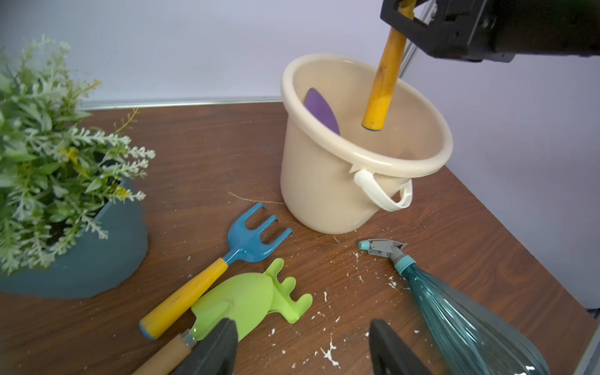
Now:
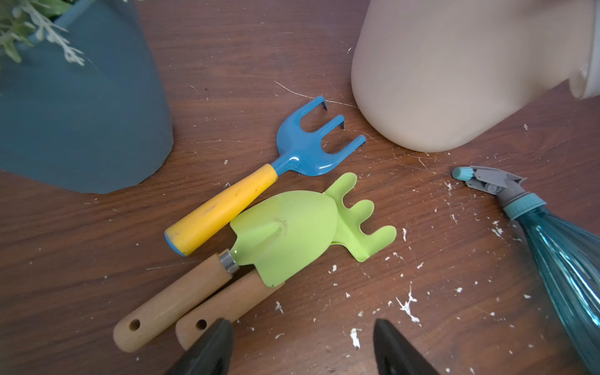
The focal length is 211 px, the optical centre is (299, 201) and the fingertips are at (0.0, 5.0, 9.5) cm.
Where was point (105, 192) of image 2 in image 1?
[89, 296]
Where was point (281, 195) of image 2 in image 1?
[231, 279]
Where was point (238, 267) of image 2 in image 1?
[196, 342]
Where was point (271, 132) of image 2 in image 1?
[224, 230]
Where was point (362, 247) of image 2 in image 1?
[293, 311]
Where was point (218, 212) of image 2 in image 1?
[181, 301]
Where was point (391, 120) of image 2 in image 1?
[307, 216]
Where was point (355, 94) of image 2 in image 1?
[283, 198]
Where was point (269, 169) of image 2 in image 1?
[221, 261]
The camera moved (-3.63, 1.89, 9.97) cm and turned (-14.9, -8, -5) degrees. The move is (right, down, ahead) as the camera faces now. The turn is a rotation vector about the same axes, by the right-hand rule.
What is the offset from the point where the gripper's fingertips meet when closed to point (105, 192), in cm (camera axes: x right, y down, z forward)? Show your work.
In image 1: (89, 296)
Lens distortion: small
Without the rotation = (89, 296) rotated by (14.9, 8, 5) degrees = (147, 215)
Disparity in x = 147 − 105 = 42 px
Pixels from centre = 147 − 299 = -152 px
Depth = (focal length × move right − pixels from centre × move ahead) / disparity = (211 × (-3.63) − (-152) × 9.97) / 42 = (-765.93 − (-1515.44)) / 42 = 749.51 / 42 = 17.8 cm
Right of the camera = (x − centre x) × depth / focal length = (105 − 299) × 17.8 / 211 = -16.4 cm
Down from the camera = (y − centre y) × depth / focal length = (192 − 201) × 17.8 / 211 = -0.8 cm
From the fingertips = (right, down, depth) − fingertips = (-16.4, -0.8, 17.8) − (0.0, 5.0, 9.5) = (-16.4, -5.8, 8.3) cm
Is that point where the fingertips would close? no
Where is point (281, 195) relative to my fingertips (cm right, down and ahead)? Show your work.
In image 1: (231, 279)
Lens distortion: small, but non-square pixels can throw off triangulation
Depth by eye ≈ 20.1 cm
Right of the camera = (x − centre x) × depth / focal length = (281 − 299) × 20.1 / 211 = -1.7 cm
Down from the camera = (y − centre y) × depth / focal length = (195 − 201) × 20.1 / 211 = -0.6 cm
From the fingertips = (right, down, depth) − fingertips = (-1.7, -0.6, 20.1) − (0.0, 5.0, 9.5) = (-1.7, -5.6, 10.6) cm
Is that point where the fingertips would close? no
